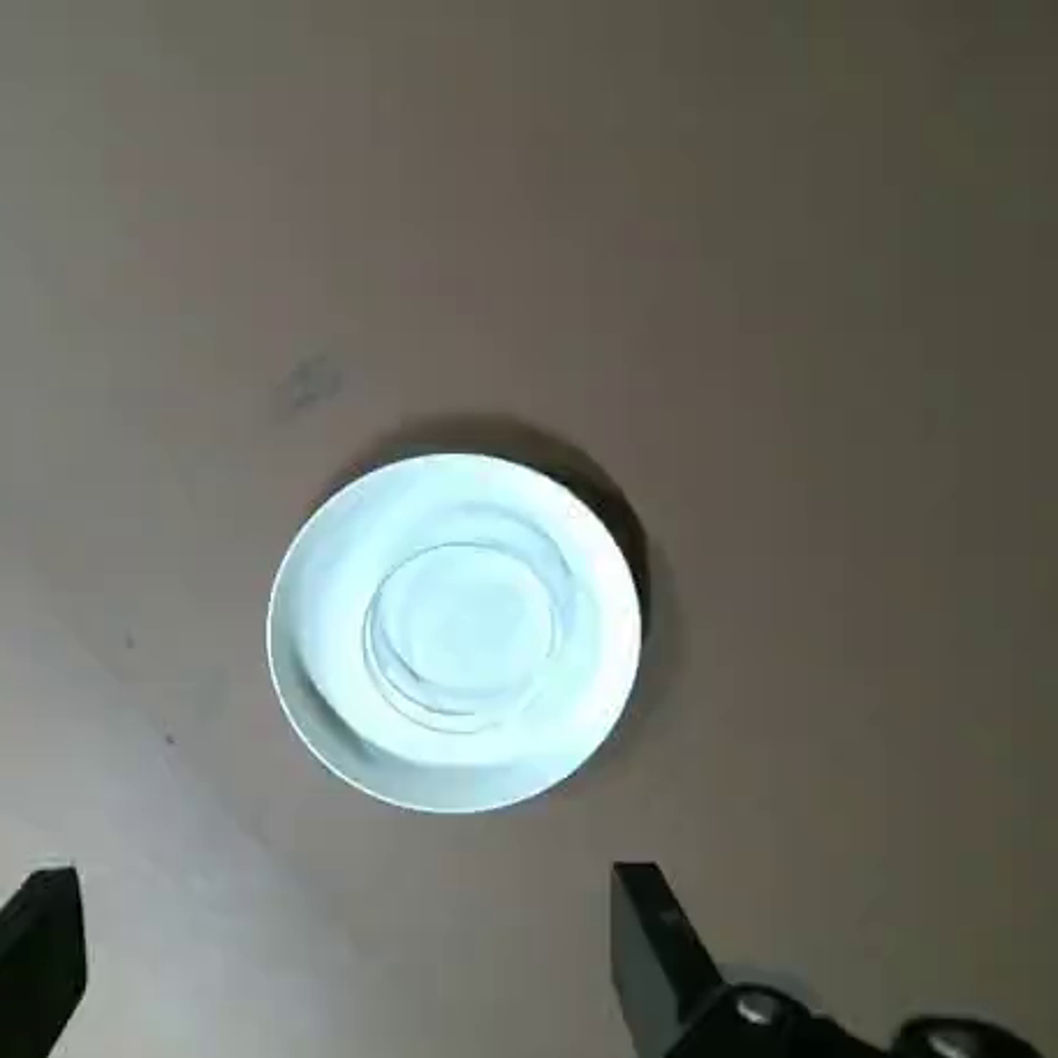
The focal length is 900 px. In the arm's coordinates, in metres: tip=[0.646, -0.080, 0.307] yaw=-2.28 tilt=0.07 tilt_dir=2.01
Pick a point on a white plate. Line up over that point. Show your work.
White plate: at (454, 623)
Where the gripper would land: (405, 561)
Offset right in the picture ≈ 0.025 m
Offset up in the picture ≈ -0.032 m
Picture right, in the arm's axes = (cos(yaw), sin(yaw)) = (cos(-2.28), sin(-2.28)) = (-0.651, -0.759)
Picture up, in the arm's axes = (-sin(yaw), cos(yaw)) = (0.759, -0.651)
Move = offset right × picture right + offset up × picture up = 0.025 × (-0.651, -0.759) + (-0.032) × (0.759, -0.651) = (-0.041, 0.002) m
Target = tip + move = (0.646, -0.080) + (-0.041, 0.002) = (0.605, -0.078) m
Distance to move = √((-0.041)² + 0.002²) = 0.041 m
Lined up before the move (within 0.02 m)? 0.041 ≥ 0.02, so no
